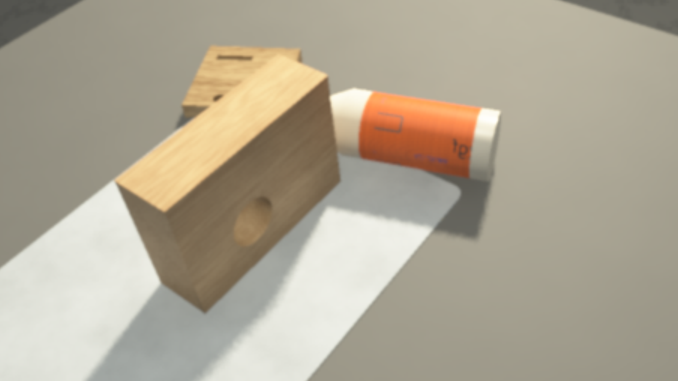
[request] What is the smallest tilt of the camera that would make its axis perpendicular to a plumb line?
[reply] 47 degrees
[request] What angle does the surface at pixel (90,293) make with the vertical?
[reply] 90 degrees
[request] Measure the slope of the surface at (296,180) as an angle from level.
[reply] 90 degrees
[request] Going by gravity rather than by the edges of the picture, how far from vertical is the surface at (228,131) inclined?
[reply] 90 degrees
